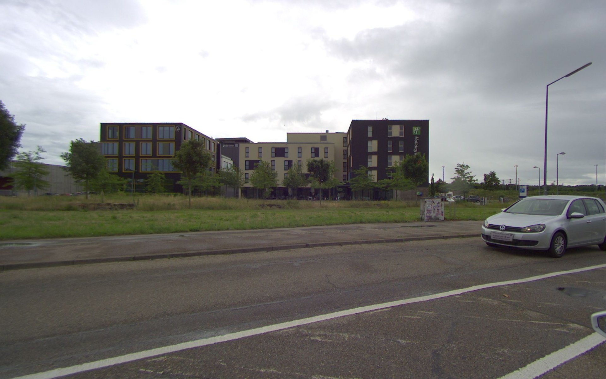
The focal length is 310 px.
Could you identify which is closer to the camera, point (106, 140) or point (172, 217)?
point (172, 217)

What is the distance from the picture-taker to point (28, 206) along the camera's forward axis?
19.6 metres

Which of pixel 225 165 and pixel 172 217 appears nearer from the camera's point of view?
pixel 172 217

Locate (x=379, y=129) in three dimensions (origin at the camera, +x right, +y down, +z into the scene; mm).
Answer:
(15400, -12358, 64158)

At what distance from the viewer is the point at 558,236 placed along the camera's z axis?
7696 mm

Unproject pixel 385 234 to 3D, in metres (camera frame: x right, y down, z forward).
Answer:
(2.42, 1.24, 9.35)

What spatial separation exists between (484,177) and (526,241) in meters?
57.6

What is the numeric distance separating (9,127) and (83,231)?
1655 centimetres

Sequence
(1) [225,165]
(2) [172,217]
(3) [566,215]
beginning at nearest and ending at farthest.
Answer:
(3) [566,215] < (2) [172,217] < (1) [225,165]

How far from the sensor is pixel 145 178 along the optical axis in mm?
60081

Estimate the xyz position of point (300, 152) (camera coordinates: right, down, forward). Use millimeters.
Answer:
(-1024, -9095, 74749)

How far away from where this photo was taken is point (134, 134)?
2633 inches

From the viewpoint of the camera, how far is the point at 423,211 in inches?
604

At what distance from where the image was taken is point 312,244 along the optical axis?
7.92 m

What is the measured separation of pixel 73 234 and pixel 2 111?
17.6 meters

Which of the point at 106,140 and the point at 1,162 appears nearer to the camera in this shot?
the point at 1,162

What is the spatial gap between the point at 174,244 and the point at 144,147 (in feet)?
223

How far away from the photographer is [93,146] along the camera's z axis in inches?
1299

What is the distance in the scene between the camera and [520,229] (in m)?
8.22

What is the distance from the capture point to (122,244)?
281 inches

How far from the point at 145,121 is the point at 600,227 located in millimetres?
73858

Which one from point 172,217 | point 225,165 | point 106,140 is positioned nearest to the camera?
point 172,217

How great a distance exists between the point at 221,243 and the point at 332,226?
482 cm
